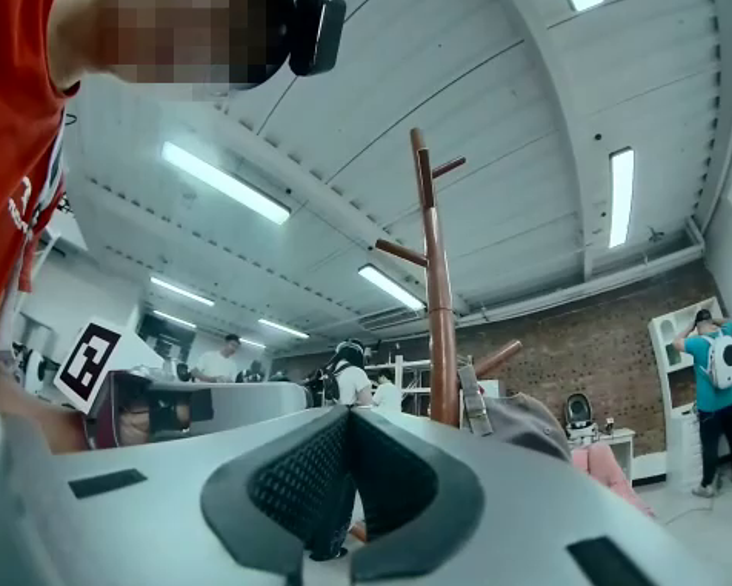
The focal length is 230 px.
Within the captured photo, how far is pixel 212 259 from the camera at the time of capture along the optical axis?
3.210 metres

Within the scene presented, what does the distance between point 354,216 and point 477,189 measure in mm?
1205

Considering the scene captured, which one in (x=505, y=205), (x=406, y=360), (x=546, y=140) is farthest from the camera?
(x=406, y=360)

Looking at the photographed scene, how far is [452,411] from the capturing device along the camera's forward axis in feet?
0.798

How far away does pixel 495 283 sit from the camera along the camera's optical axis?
10.736 ft

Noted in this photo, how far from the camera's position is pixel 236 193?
168.0 centimetres

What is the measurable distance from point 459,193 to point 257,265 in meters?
2.910

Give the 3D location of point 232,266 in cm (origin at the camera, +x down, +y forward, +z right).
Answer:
(-41.0, 336.8, -212.6)

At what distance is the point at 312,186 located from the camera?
1.928m

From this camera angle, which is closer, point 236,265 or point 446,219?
point 446,219

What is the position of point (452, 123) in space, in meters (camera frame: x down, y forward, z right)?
(-1.234, 1.426, 0.654)

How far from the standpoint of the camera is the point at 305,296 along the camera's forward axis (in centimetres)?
403.6

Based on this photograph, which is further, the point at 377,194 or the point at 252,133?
the point at 377,194

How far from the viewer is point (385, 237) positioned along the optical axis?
2.557 m

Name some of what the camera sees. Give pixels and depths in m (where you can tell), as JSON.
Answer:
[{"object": "coat rack", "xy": [439, 291], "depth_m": 0.315}, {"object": "cap", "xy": [542, 426]}]

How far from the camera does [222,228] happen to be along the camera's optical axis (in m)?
2.606

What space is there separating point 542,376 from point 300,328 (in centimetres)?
472.1

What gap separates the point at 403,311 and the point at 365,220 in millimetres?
2179
